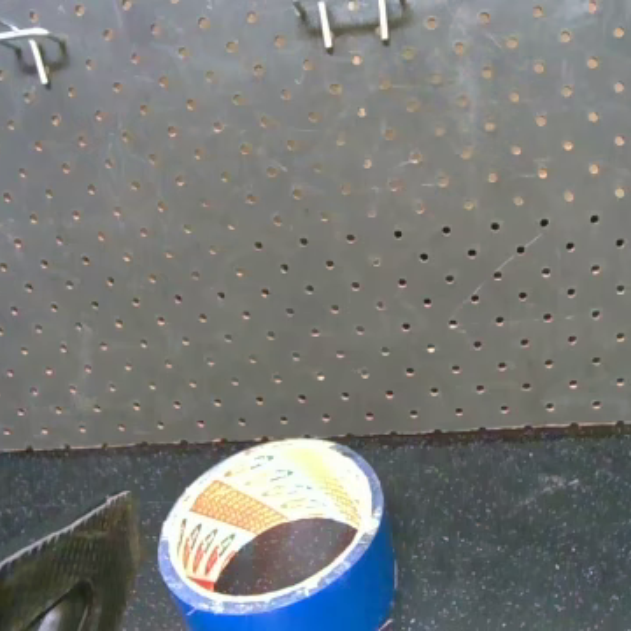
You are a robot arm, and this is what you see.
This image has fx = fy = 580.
<question>How much must you move, and which ways, to put your fingers on the tape roll seen at <276, 558>? In centimeters, please. Format: JSON Positive means right and down and forward.</question>
<answer>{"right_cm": -6.4, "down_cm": 15.7, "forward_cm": 11.3}</answer>
<question>Is the pegboard seen at <556, 212> less than 56 centimeters from the gripper's fingertips? Format: JSON</question>
<answer>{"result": true}</answer>
